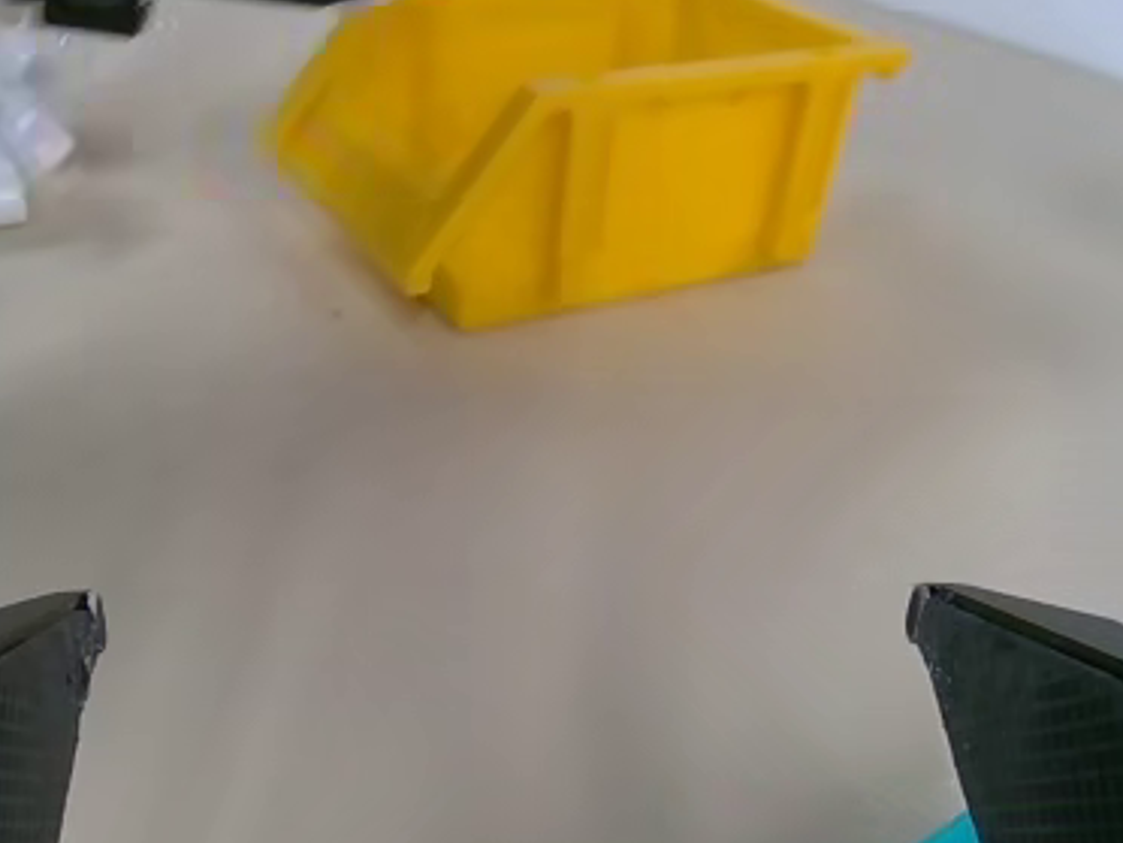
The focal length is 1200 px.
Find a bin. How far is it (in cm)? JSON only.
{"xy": [581, 137], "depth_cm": 34.7}
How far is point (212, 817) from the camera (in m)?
0.223
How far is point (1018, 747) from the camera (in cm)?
8.6
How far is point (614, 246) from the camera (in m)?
0.381
